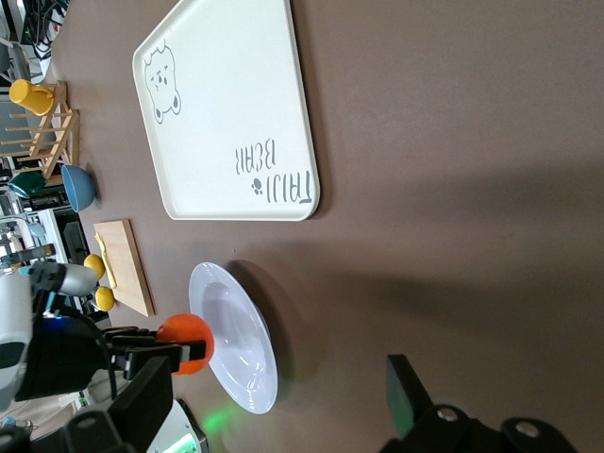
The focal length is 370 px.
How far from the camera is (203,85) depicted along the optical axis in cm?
45.2

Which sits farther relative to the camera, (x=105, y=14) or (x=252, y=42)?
(x=105, y=14)

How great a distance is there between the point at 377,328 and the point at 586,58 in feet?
0.80

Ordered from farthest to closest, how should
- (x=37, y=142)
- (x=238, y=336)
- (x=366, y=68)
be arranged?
(x=37, y=142), (x=238, y=336), (x=366, y=68)

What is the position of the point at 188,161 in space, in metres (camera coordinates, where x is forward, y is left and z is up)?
(0.534, 0.170, 0.097)

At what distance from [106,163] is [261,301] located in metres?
0.64

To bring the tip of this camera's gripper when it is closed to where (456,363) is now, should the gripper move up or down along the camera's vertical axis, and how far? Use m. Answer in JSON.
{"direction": "down", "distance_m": 0.045}

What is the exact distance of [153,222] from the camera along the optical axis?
0.73 metres

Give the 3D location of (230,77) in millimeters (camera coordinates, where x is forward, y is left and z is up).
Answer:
(405, 82, 167)

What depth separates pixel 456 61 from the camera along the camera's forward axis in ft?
0.74

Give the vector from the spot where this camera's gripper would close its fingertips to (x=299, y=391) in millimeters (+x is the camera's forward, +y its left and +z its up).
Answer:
(300, -5, -148)

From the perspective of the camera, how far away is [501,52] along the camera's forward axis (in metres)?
0.21

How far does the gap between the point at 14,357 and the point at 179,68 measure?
15.09 inches

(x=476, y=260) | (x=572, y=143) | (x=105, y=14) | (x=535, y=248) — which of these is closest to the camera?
(x=572, y=143)

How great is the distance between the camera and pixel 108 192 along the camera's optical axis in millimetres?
936

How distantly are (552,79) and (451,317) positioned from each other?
0.17 metres

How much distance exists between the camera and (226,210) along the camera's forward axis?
486 mm

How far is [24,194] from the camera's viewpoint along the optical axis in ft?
3.51

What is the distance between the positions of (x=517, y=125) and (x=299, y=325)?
306mm

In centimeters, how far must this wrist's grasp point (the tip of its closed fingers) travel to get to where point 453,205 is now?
16.1

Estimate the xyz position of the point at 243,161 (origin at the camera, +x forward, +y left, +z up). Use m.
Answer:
(0.427, 0.072, 0.077)

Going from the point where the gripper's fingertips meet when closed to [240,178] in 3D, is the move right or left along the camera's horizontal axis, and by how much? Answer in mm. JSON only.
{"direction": "left", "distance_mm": 67}

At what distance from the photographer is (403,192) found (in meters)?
0.28

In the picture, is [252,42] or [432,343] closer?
[432,343]

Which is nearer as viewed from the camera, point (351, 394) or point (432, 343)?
point (432, 343)

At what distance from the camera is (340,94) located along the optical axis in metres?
0.30

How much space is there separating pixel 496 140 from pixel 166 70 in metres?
0.46
